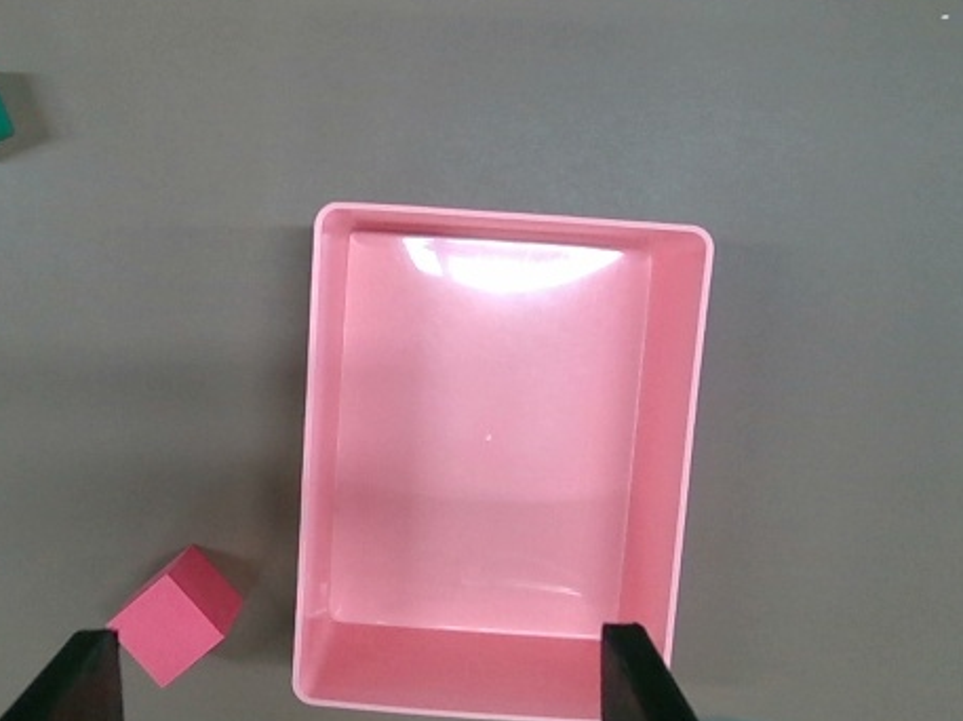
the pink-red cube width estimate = 8.0 centimeters
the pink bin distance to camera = 59.6 centimeters
